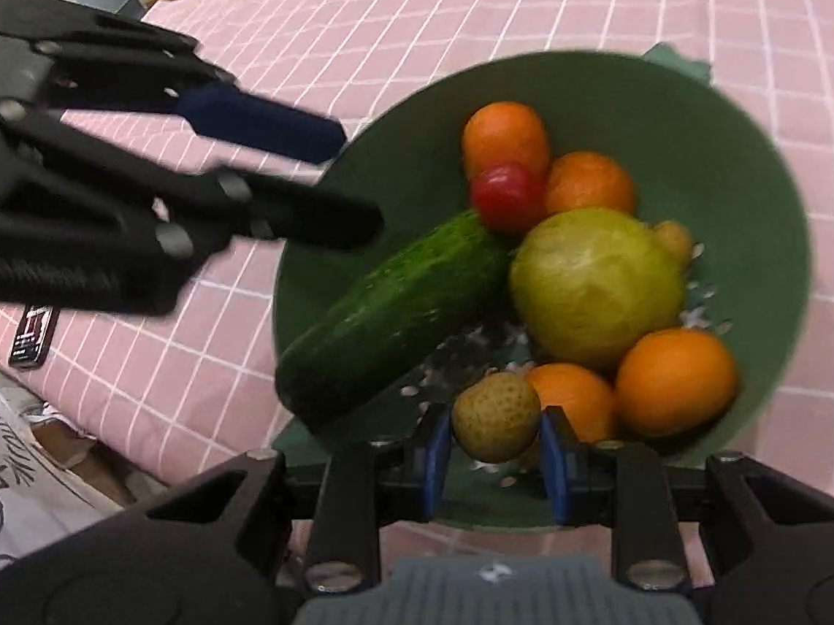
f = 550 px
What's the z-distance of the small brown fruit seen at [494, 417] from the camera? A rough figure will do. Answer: 14 cm
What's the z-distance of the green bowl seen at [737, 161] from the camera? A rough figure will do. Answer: 20 cm
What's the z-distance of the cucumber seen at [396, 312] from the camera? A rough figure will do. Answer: 18 cm
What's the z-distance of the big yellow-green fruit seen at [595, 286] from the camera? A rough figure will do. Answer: 19 cm
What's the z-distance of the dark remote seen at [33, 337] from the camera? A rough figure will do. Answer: 37 cm
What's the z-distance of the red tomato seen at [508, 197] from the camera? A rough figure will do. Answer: 21 cm
